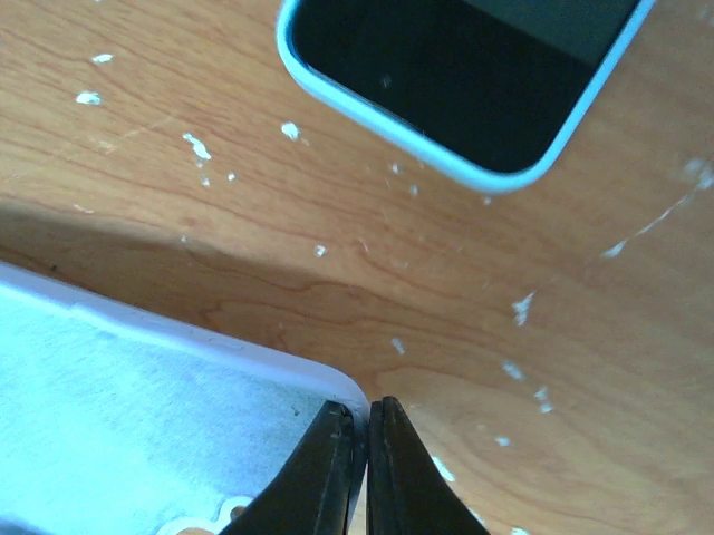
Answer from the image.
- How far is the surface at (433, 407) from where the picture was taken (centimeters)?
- 12.5 centimeters or so.
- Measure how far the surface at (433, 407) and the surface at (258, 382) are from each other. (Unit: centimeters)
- Just about 5.2 centimeters.
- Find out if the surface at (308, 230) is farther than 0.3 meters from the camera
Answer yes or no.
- No
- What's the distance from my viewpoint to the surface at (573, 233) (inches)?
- Somewhere near 4.7 inches.
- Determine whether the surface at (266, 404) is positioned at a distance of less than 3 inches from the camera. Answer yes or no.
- No
